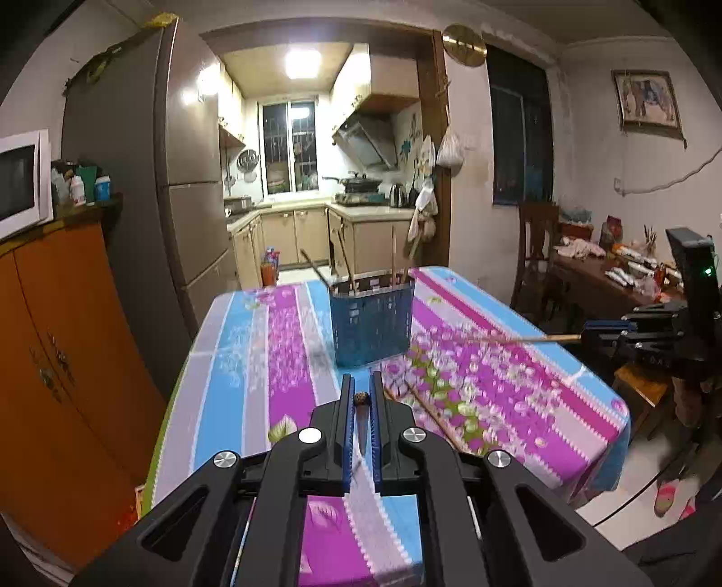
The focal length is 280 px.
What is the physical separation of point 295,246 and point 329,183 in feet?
3.382

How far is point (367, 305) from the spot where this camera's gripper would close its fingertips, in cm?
30.8

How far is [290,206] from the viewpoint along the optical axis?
3.078 metres

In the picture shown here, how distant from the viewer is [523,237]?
5.996ft

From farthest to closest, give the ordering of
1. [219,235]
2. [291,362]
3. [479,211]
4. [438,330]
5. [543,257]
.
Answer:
1. [543,257]
2. [479,211]
3. [219,235]
4. [438,330]
5. [291,362]

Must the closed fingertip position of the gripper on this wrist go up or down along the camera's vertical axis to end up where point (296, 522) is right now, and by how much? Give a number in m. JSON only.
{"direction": "down", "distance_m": 0.017}

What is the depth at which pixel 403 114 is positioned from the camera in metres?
1.906

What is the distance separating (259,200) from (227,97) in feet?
5.045

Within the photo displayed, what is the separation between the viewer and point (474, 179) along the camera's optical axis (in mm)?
1582

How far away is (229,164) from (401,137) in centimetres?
225.5

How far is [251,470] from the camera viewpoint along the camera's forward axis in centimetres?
7.1

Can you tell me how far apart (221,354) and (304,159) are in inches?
140.69

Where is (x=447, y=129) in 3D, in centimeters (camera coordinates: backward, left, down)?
(-138.1, -53.6, -108.6)

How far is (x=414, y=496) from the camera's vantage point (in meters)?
0.264

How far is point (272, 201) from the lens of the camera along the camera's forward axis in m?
3.392

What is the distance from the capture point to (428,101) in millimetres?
1447

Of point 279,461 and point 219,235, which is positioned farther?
point 219,235

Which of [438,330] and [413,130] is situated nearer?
[438,330]

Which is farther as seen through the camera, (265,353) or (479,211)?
(479,211)

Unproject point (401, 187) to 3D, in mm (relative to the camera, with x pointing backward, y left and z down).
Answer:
(-2092, -336, -972)

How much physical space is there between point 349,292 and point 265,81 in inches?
126.88

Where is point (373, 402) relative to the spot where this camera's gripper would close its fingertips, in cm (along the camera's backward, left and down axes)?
(2.9, -0.6, 0.1)

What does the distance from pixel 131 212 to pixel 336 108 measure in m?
2.720

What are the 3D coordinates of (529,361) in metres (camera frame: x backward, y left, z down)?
(-0.467, -0.332, 0.106)

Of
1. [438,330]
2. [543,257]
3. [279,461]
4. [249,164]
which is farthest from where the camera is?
[249,164]

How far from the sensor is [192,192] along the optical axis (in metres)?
0.858

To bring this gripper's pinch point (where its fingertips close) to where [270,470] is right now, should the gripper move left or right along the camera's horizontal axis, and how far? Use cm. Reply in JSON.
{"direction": "left", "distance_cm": 2.4}
